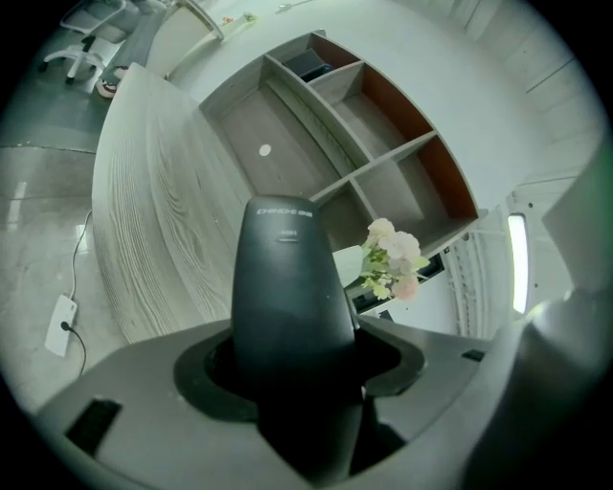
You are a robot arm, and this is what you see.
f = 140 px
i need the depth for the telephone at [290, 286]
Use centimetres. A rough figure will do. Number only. 8
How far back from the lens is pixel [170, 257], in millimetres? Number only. 142
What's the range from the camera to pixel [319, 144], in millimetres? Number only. 411
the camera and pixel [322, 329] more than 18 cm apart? Nope
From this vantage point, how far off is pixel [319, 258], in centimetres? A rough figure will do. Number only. 10
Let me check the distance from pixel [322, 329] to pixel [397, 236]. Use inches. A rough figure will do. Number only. 7
